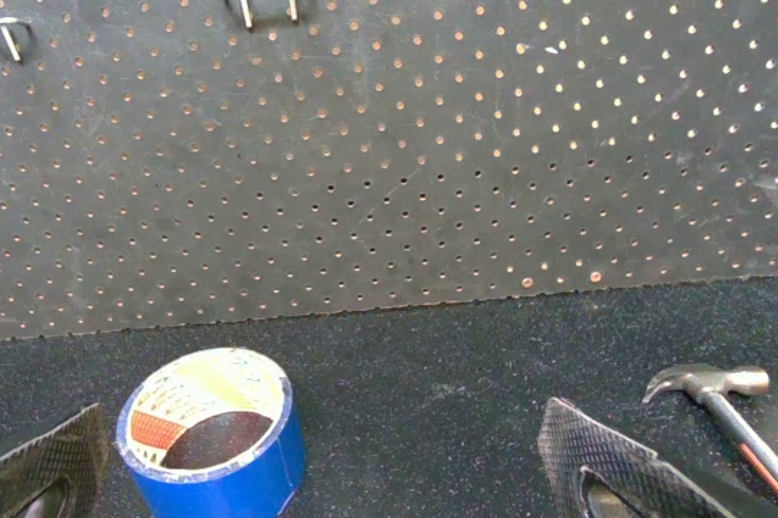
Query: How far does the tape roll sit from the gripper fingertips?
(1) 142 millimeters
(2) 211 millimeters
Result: 2
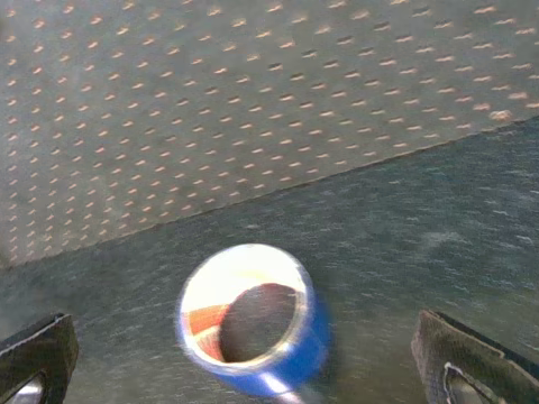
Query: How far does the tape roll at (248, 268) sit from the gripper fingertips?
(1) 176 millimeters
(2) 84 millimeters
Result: 1
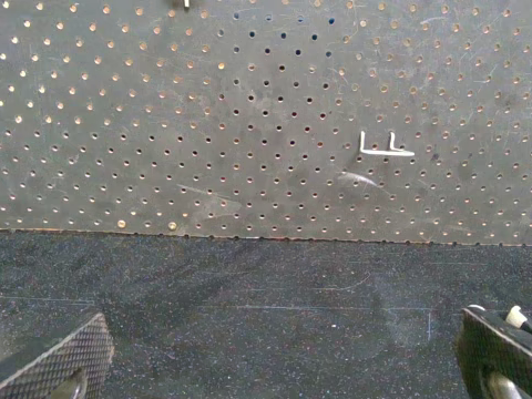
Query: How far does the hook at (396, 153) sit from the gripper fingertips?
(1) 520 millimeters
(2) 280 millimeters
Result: 2
